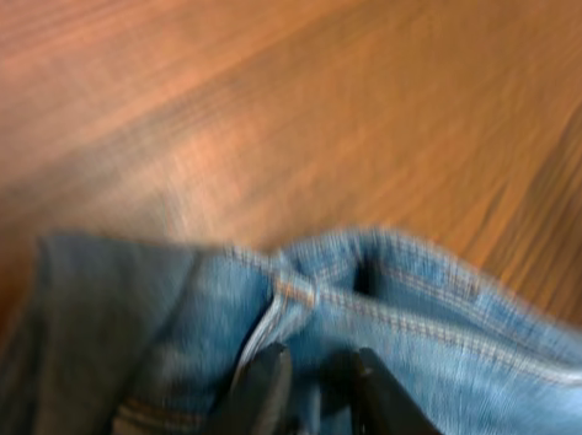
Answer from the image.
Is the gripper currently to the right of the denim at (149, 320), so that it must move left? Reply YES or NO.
YES
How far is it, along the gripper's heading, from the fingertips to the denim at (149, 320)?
~1.2 centimetres
